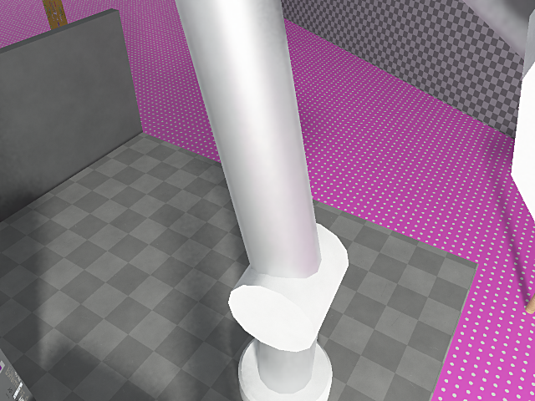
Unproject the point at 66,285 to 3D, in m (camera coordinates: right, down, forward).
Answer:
(-0.305, 0.129, 0.682)

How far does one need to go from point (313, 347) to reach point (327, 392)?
0.084 meters

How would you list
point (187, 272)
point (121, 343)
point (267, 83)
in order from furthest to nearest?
1. point (187, 272)
2. point (121, 343)
3. point (267, 83)

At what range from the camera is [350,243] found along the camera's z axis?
75.4 centimetres

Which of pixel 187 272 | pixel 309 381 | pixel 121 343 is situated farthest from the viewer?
pixel 187 272

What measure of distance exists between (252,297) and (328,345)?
25.3 cm

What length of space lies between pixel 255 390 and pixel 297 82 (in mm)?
2489

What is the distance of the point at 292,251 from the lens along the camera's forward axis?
0.377 meters

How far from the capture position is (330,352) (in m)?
0.601

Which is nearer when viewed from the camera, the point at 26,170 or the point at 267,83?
the point at 267,83

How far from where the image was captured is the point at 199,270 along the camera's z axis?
707 mm

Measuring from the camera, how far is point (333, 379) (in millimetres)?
572

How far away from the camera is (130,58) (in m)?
3.056

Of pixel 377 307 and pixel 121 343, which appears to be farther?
pixel 377 307

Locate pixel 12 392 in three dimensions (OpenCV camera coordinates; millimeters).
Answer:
(-277, 209, 489)

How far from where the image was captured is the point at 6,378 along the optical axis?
47.6cm

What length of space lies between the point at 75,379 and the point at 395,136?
2.073m

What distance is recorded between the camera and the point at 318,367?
1.795 feet

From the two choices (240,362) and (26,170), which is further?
(26,170)

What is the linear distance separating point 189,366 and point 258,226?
310 mm

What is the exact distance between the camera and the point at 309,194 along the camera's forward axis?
0.371 metres

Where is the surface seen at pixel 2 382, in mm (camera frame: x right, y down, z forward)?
(-277, 190, 470)

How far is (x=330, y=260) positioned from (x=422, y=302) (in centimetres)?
30.7
